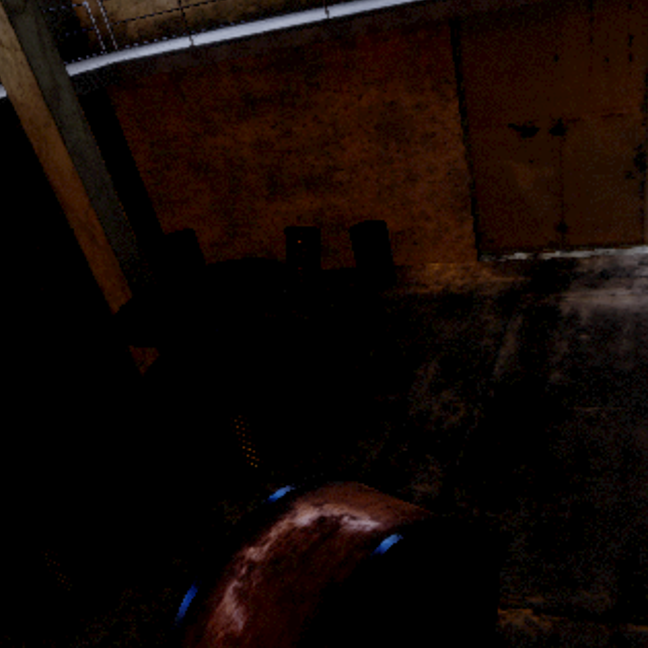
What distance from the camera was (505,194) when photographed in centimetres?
1088

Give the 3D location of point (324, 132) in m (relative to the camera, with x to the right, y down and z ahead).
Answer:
(0.07, -3.04, 11.35)

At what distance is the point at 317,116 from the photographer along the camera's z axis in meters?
11.3

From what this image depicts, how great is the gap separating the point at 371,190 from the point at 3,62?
5.67m

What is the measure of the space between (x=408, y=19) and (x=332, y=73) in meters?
3.26

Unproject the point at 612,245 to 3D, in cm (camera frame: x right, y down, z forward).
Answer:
(469, -124, 1053)

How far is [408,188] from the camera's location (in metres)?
11.2

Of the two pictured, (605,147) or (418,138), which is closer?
(605,147)

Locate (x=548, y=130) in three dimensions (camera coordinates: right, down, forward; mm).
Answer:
(3430, -2864, 10157)

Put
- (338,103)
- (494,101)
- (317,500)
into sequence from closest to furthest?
1. (317,500)
2. (494,101)
3. (338,103)

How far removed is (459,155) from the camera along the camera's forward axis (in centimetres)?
1058

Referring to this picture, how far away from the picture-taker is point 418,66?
10.2 metres

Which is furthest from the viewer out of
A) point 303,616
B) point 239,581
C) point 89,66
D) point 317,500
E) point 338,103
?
point 338,103

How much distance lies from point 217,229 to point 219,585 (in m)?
10.3

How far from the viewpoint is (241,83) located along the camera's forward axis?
454 inches

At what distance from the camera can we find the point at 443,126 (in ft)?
34.4

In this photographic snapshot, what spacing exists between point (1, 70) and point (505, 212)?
7.21 metres

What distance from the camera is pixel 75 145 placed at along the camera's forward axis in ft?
25.9

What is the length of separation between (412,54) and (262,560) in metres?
8.67

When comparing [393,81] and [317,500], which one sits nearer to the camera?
[317,500]

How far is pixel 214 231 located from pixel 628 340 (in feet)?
26.5

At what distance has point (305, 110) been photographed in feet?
37.1

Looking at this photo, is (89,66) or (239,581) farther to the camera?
(89,66)
